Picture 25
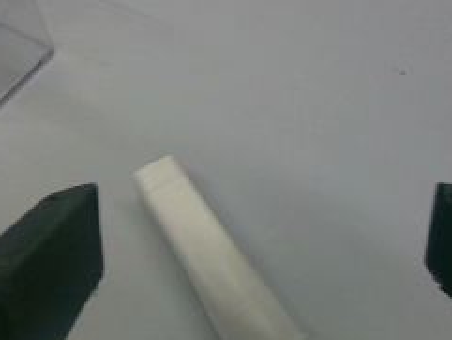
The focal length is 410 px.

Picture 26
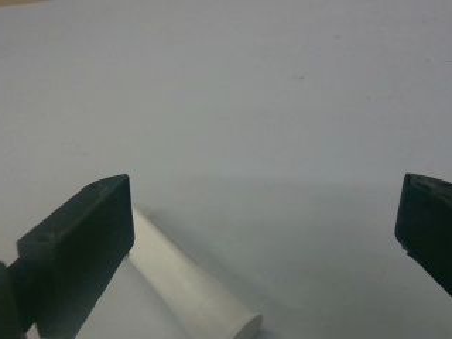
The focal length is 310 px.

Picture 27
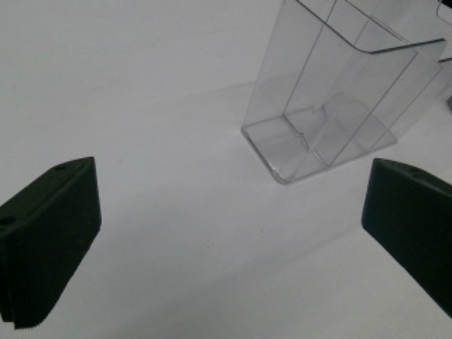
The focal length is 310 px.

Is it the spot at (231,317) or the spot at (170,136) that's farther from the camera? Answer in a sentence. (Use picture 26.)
Seen from the camera, of the spot at (231,317) and the spot at (170,136) the further one is the spot at (170,136).
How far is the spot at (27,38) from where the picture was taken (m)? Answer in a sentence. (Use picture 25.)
The camera sees the spot at (27,38) at a depth of 0.224 m.
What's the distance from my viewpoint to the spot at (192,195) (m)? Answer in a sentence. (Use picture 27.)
The spot at (192,195) lies at roughly 0.192 m from the camera.
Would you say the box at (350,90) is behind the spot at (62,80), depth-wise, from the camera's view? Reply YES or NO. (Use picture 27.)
NO
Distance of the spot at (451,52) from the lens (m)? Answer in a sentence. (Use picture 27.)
The photo places the spot at (451,52) at a depth of 0.208 m.
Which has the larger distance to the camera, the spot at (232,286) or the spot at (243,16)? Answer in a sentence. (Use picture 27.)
As for the spot at (232,286) and the spot at (243,16), the farther away is the spot at (243,16).
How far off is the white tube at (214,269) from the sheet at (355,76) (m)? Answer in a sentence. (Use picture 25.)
As the crow flies, the sheet at (355,76) to the white tube at (214,269) is 0.140 m.
